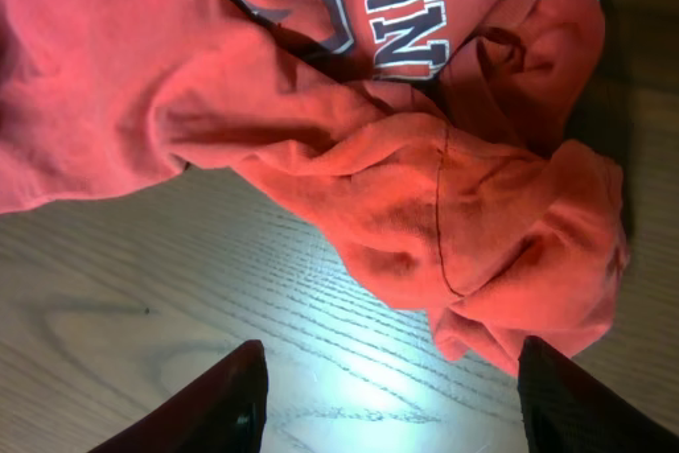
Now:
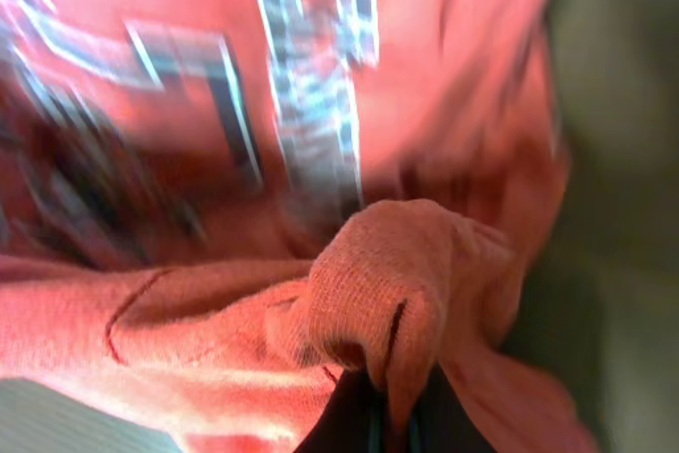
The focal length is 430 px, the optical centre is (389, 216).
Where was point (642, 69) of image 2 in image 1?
out of view
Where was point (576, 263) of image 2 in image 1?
[616, 93]
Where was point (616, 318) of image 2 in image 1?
[644, 138]
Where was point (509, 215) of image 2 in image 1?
[561, 54]
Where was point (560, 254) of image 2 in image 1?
[603, 86]
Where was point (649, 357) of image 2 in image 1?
[668, 167]
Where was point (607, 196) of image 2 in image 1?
[648, 33]
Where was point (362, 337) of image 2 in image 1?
moved
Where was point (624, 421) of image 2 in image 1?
[642, 217]
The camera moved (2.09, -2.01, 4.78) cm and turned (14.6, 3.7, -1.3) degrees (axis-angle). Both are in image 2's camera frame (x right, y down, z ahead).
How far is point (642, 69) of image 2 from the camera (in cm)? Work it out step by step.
Match in image 1: out of view, so can't triangulate
Estimated depth: about 16.5 cm
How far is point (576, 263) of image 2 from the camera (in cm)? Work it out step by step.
Match in image 1: (616, 93)
Lens distortion: small
Without the rotation = (616, 93) rotated by (-14.6, -3.7, 1.3) degrees = (575, 212)
Disparity in y = 212 - 263 = -51 px
Pixels from centre = 212 - 216 = -4 px
Depth = (focal length * move down - pixels from centre * move ahead) / disparity = (430 * (-2.01) - (-4) * 4.78) / (-51) = (-864.3 - (-19.12)) / (-51) = -845.18 / (-51) = 16.6 cm
